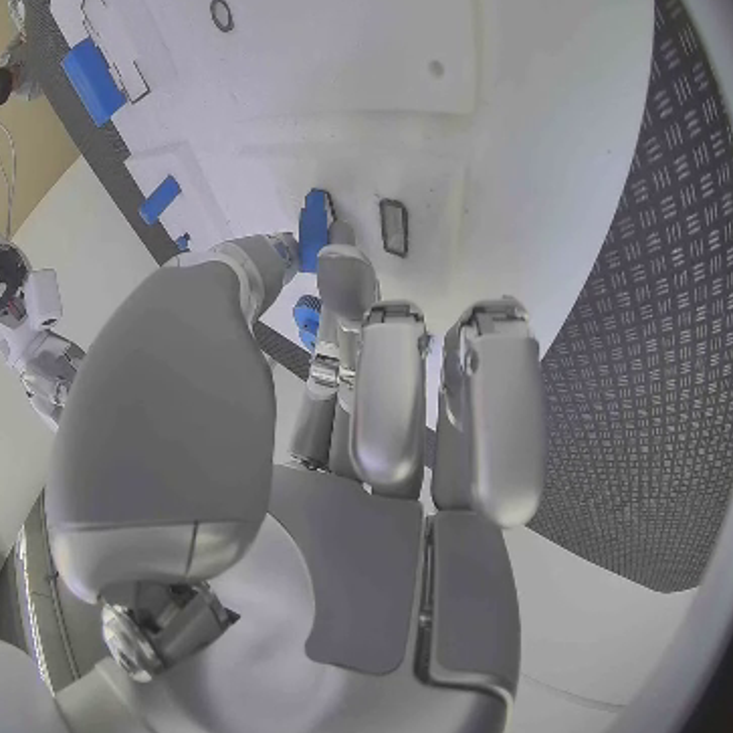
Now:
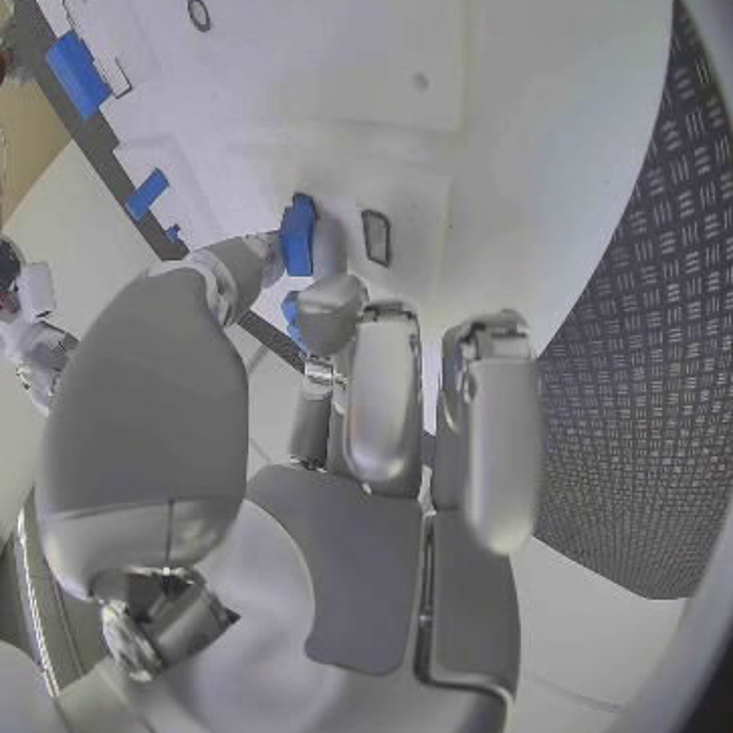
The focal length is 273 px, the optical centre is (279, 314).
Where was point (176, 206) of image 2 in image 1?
[187, 214]
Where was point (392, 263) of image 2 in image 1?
[410, 252]
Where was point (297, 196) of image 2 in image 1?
[314, 193]
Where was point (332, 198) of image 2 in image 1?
[348, 193]
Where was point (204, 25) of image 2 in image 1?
[227, 26]
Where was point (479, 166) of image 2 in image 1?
[491, 149]
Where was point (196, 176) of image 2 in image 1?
[210, 182]
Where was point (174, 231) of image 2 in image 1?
[184, 240]
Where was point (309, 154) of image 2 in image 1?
[328, 148]
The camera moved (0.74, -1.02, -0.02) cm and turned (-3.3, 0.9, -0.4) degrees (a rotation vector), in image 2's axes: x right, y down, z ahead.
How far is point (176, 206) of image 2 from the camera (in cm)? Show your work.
Same point in image 1: (187, 214)
Lens distortion: too large to triangulate
Depth ≈ 24.9 cm
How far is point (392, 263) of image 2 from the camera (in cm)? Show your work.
Same point in image 1: (410, 252)
Lens distortion: too large to triangulate
Depth ≈ 11.4 cm
